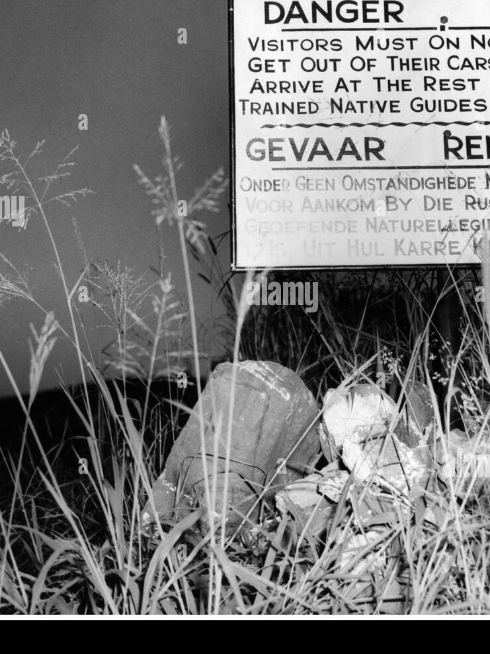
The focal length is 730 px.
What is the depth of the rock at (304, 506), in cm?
203.7
